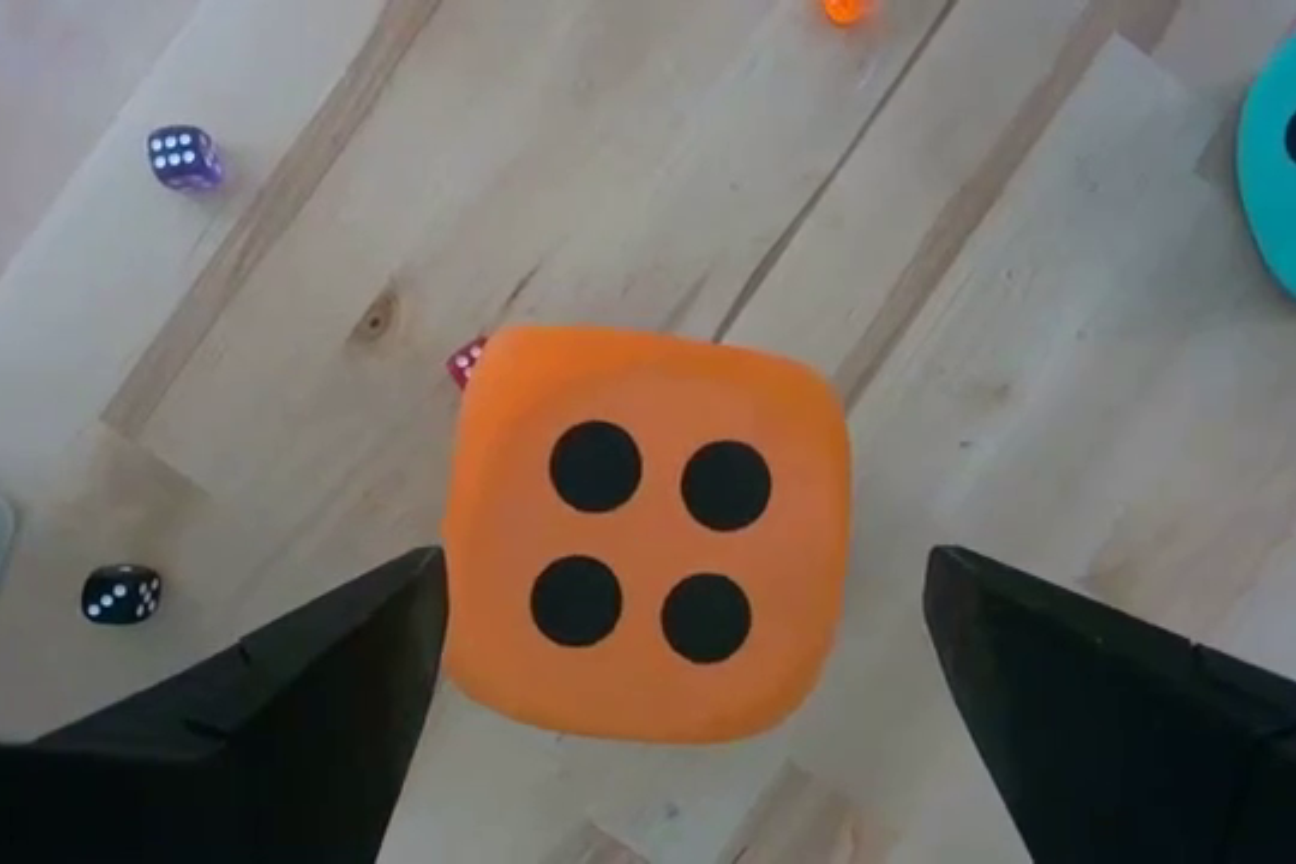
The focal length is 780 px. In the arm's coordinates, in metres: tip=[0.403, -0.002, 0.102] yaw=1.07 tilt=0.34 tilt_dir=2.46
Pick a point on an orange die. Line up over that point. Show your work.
Orange die: pixel (649, 514)
Spot straight below the gripper: (664, 537)
Offset right in the picture ≈ -0.002 m
Offset up in the picture ≈ 0.004 m
Picture right, in the arm's axes = (cos(yaw), sin(yaw)) = (cos(1.07), sin(1.07)) = (0.480, 0.877)
Picture up, in the arm's axes = (-sin(yaw), cos(yaw)) = (-0.877, 0.480)
Move = offset right × picture right + offset up × picture up = -0.002 × (0.480, 0.877) + 0.004 × (-0.877, 0.480) = (-0.004, 0.000) m
Goal = tip + move = (0.403, -0.002) + (-0.004, 0.000) = (0.399, -0.002) m
Distance to move = √((-0.004)² + 0.000²) = 0.004 m
Lined up before the move (within 0.02 m)? 0.004 < 0.02, so yes
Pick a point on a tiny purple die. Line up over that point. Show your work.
Tiny purple die: pixel (178, 145)
Spot straight below the gripper: (664, 537)
Offset right in the picture ≈ -0.121 m
Offset up in the picture ≈ 0.096 m
Picture right, in the arm's axes = (cos(yaw), sin(yaw)) = (cos(1.07), sin(1.07)) = (0.480, 0.877)
Picture up, in the arm's axes = (-sin(yaw), cos(yaw)) = (-0.877, 0.480)
Move = offset right × picture right + offset up × picture up = -0.121 × (0.480, 0.877) + 0.096 × (-0.877, 0.480) = (-0.142, -0.060) m
Goal = tip + move = (0.403, -0.002) + (-0.142, -0.060) = (0.261, -0.062) m
Distance to move = √((-0.142)² + (-0.060)²) = 0.154 m
Lined up before the move (within 0.02 m)? 0.154 ≥ 0.02, so no
